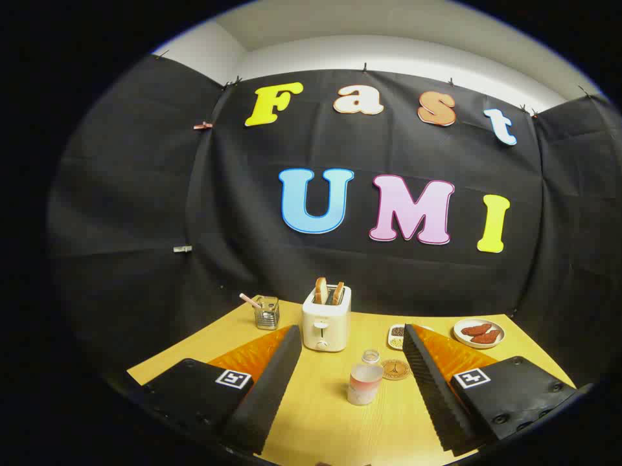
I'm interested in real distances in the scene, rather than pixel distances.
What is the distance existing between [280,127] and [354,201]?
553 mm

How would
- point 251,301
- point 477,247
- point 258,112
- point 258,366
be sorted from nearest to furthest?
point 258,366
point 251,301
point 477,247
point 258,112

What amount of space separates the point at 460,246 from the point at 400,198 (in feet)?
1.207

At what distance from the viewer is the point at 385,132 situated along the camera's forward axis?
0.791 metres

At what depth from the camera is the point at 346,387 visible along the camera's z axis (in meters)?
0.356

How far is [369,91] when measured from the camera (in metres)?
0.788

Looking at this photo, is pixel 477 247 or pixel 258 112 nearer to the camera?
pixel 477 247

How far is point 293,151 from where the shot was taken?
0.880 m

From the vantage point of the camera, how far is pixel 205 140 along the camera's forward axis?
3.159ft

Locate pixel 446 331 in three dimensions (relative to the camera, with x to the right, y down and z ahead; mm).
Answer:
(459, 402, 557)

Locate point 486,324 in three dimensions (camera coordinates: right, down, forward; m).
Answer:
(0.609, 0.384, 0.496)

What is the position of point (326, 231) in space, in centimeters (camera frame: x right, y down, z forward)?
(6.4, -0.8, 86.3)

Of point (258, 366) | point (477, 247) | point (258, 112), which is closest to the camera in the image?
point (258, 366)

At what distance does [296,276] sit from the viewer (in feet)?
2.944

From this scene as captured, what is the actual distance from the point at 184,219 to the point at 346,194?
83.4cm

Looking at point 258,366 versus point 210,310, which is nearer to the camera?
point 258,366

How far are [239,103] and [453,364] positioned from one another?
136.4 cm

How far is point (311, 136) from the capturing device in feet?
2.822

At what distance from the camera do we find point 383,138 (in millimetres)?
795

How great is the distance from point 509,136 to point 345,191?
1.018 m

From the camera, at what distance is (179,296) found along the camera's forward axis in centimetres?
94.9

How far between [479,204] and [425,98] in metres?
0.668
